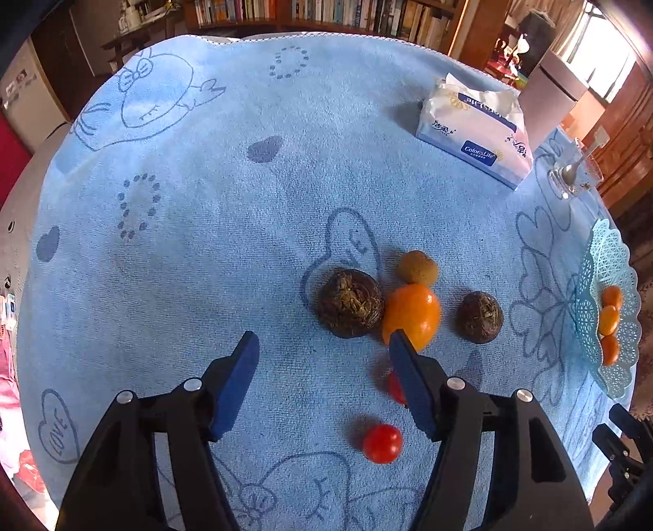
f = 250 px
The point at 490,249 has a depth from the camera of 0.18m.
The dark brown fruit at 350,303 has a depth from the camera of 0.14m.
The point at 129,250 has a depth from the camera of 0.16m.
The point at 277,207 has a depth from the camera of 0.18m.
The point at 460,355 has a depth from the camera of 0.16m.
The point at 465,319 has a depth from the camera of 0.15m.
